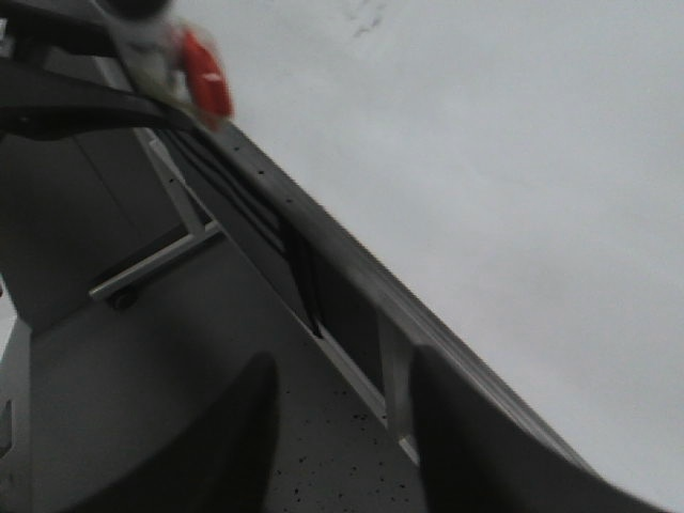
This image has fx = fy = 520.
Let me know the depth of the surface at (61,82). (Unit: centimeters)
Approx. 17.0cm.
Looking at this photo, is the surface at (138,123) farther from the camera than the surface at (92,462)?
Nope.
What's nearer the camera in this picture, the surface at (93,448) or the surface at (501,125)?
The surface at (501,125).
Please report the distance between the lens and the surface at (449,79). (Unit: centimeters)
Approx. 25.3cm.
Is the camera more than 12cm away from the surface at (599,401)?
Yep.
